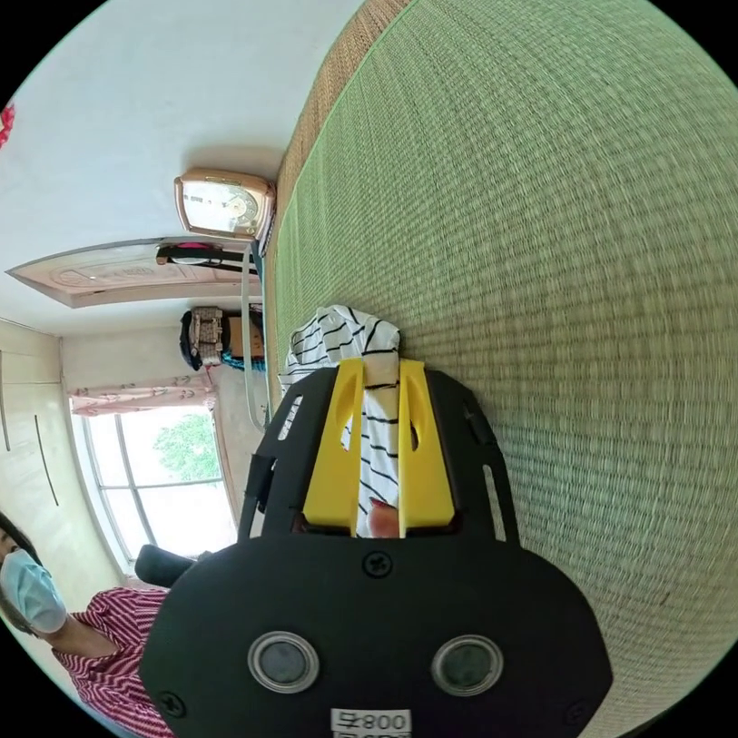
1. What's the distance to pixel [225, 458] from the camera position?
237.2 centimetres
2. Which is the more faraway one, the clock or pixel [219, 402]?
pixel [219, 402]
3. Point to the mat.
[576, 242]
